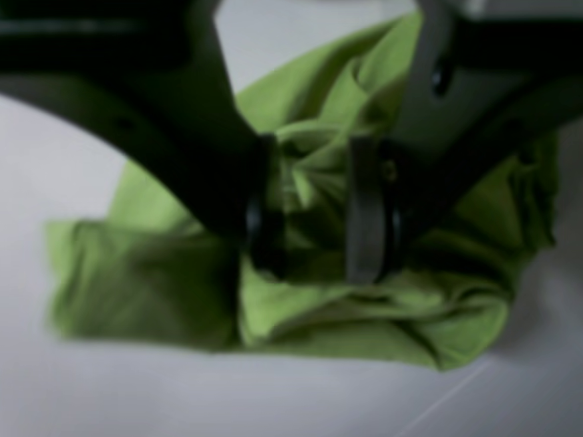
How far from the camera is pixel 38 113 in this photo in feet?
0.633

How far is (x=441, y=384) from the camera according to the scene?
0.285 m

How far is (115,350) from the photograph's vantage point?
0.789 ft

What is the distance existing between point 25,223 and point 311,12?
0.192m

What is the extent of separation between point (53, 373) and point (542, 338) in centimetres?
36.0

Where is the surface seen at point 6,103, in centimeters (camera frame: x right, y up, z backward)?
(-14.1, 5.7, -19.0)

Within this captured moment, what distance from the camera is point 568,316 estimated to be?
27.7 centimetres

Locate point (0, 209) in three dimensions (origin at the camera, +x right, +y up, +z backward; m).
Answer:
(-0.155, 0.005, -0.205)

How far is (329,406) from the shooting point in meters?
0.278

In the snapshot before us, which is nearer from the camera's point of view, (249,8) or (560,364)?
(249,8)

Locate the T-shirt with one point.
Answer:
(157,285)

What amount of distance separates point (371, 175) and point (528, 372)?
309mm

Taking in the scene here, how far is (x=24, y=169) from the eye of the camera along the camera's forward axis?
0.200 metres

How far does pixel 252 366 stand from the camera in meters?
0.258

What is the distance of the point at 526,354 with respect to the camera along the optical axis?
287 millimetres

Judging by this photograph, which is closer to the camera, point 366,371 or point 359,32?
point 359,32

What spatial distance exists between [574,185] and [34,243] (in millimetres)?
341
